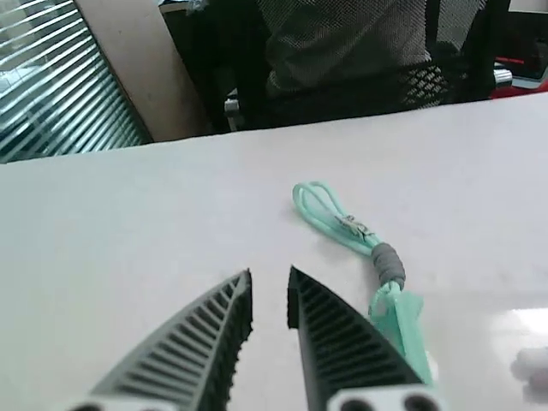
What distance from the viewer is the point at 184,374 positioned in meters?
0.086

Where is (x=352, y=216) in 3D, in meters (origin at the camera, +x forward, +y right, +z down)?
(0.319, 0.064, 0.009)

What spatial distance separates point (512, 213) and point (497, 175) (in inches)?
1.94

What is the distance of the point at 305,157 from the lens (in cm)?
40.3

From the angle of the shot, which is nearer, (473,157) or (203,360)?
(203,360)

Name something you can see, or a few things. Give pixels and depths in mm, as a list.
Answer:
- strap (329, 215): 326 mm

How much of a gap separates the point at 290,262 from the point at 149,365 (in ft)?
0.687

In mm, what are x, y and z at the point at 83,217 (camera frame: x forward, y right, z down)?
(387, -191, 13)

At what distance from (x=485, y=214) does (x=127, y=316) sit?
0.278 metres

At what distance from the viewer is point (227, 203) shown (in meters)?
0.364

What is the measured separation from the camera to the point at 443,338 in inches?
8.90

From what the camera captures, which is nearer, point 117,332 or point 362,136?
point 117,332

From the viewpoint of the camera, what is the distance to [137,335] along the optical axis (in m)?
0.265

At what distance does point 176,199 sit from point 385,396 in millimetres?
333

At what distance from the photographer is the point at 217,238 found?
328 mm

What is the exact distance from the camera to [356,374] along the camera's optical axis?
0.282 ft

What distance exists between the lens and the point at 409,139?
39.5 cm

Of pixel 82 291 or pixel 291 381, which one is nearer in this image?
pixel 291 381
